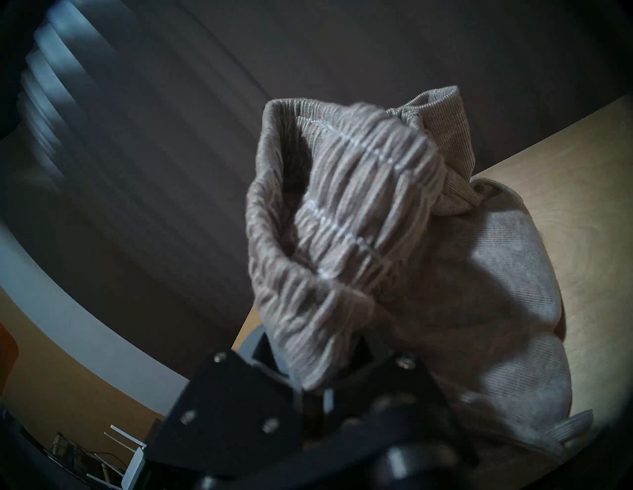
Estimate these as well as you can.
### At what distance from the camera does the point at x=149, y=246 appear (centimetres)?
155 cm

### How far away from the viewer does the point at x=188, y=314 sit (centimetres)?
199 cm

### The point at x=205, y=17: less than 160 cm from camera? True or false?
true

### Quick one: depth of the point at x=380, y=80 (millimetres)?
652 mm

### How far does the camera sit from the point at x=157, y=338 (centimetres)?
173 cm

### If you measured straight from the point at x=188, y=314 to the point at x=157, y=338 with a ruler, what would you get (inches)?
13 in

